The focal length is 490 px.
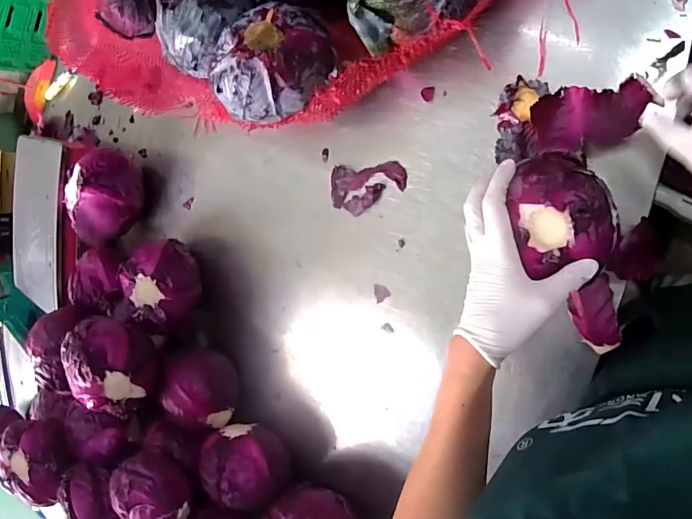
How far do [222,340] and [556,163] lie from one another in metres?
0.480

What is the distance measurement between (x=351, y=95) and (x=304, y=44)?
0.071 meters

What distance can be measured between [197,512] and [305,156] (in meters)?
0.436

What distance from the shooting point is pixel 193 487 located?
532 millimetres

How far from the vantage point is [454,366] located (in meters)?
0.347

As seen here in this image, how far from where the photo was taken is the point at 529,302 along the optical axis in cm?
32.6

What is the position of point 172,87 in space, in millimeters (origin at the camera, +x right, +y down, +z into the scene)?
(-234, -217, 586)

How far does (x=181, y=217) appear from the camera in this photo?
65.7 centimetres

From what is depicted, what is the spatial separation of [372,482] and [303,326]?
211 millimetres

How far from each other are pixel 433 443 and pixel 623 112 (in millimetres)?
325

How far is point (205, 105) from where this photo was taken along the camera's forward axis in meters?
0.561

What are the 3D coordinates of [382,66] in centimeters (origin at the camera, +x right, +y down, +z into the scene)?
(2.9, -18.0, 43.4)

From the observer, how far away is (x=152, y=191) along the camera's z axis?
68.3 centimetres

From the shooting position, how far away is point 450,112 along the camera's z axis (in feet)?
1.536

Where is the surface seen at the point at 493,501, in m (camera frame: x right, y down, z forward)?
(0.084, 0.151, 0.267)

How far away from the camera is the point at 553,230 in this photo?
339mm

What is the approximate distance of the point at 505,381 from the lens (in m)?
0.468
